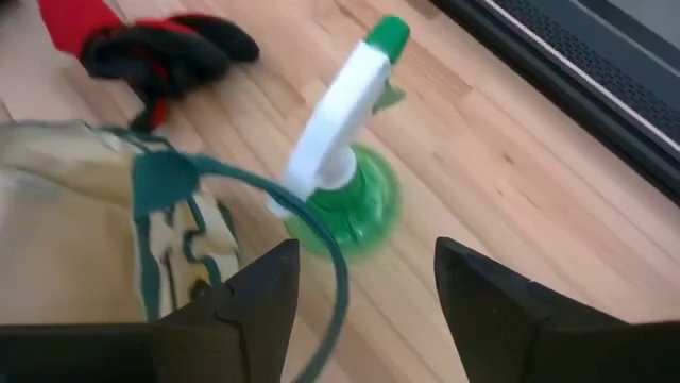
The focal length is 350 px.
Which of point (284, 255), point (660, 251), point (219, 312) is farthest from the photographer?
point (660, 251)

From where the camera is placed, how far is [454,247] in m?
0.10

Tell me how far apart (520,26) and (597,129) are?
0.356ft

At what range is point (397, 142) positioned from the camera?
297 mm

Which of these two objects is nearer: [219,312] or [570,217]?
[219,312]

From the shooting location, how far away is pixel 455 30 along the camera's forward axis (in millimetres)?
319

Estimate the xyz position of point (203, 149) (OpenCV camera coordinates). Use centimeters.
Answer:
(-12.2, -4.0, 31.4)

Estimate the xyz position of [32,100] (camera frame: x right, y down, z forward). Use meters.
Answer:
(-0.309, -0.094, 0.347)

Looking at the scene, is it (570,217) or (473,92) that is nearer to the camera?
(570,217)

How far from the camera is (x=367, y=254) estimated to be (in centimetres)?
27.6

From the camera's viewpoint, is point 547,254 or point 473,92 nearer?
point 547,254

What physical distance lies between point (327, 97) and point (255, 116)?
0.20 m

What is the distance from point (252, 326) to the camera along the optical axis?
61 mm

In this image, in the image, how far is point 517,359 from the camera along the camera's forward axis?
66mm

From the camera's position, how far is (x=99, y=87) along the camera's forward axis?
0.34 metres

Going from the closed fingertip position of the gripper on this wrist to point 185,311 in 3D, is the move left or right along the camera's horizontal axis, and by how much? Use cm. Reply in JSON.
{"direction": "left", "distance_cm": 3.8}

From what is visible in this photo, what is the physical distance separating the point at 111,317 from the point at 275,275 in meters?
0.27

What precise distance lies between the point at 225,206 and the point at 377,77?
8.03 inches

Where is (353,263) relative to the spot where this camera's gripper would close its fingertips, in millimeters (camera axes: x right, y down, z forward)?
(3, 37, 166)

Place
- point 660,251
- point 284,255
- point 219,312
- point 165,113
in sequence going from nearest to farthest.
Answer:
1. point 219,312
2. point 284,255
3. point 660,251
4. point 165,113

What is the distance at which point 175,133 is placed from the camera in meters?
0.32

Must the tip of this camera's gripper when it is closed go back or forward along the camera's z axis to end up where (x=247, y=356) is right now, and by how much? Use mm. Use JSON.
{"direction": "back", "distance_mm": 50}

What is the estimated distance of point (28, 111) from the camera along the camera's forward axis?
0.34 metres

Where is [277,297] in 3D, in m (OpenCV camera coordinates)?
(-0.013, 0.023, 0.076)

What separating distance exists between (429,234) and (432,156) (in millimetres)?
66

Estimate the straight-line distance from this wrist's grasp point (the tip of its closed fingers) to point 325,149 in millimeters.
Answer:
50

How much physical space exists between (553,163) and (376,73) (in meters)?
0.22
